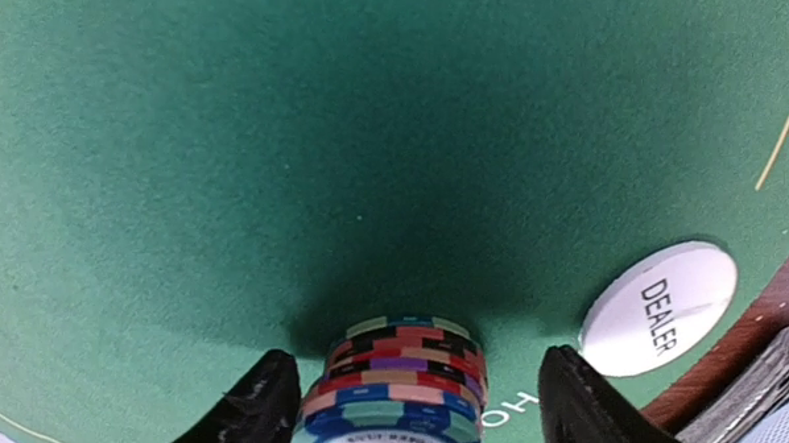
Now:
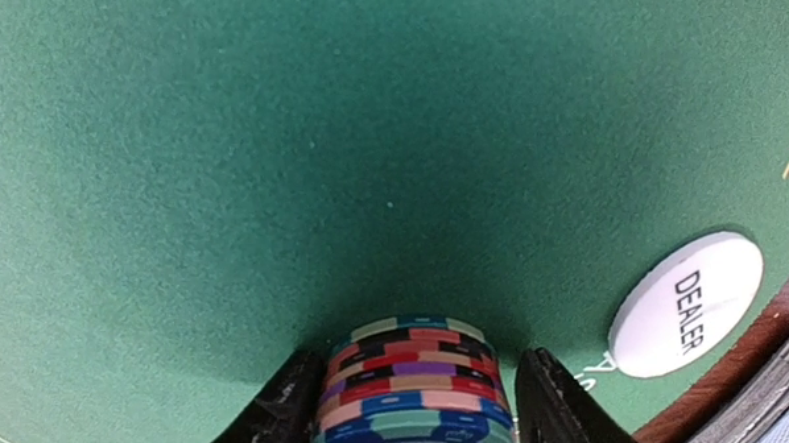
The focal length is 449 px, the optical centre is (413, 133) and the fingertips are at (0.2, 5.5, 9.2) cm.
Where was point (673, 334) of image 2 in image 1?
[645, 336]
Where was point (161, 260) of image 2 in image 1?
[162, 264]
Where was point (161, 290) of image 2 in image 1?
[163, 290]
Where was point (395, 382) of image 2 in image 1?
[366, 376]
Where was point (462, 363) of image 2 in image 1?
[437, 358]
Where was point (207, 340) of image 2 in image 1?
[206, 334]
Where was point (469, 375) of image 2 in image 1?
[440, 369]
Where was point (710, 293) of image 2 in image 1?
[680, 299]
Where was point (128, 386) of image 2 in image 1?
[137, 376]
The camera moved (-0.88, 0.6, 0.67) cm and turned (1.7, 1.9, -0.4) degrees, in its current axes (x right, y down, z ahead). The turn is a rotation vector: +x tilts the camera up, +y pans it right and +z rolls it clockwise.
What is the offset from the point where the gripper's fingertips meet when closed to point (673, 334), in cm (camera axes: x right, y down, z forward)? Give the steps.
Same point in image 1: (645, 336)
Lens distortion: too large to triangulate
Depth by eye ~ 9.5 cm
Right of the camera ~ 6.8 cm
Down from the camera ~ 5.2 cm
Offset = (right, down, depth) - fingertips = (6.8, 5.2, 9.5) - (0.2, 5.5, 9.2) = (6.6, -0.3, 0.3) cm
Would closing now pinch that exact spot? no
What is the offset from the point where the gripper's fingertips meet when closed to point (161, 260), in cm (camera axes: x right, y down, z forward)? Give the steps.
Same point in image 1: (162, 264)
Lens distortion: too large to triangulate
Depth by eye ~ 7.7 cm
Right of the camera ~ -5.0 cm
Down from the camera ~ 2.5 cm
Offset = (right, down, depth) - fingertips = (-5.0, 2.5, 7.7) - (0.2, 5.5, 9.2) = (-5.2, -3.0, -1.5) cm
Would closing now pinch that exact spot? no
